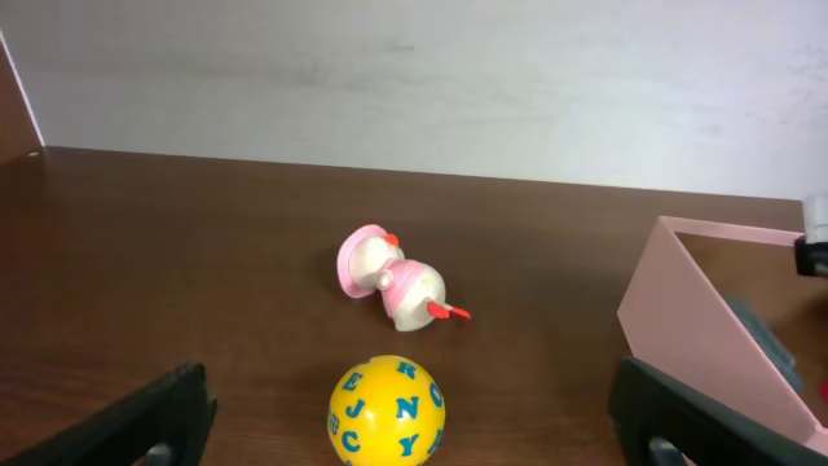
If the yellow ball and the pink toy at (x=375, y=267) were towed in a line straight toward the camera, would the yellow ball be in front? Yes
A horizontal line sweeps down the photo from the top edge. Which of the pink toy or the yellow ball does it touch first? The pink toy
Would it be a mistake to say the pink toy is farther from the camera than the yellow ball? No
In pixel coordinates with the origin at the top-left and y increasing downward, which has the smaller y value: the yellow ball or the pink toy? The pink toy
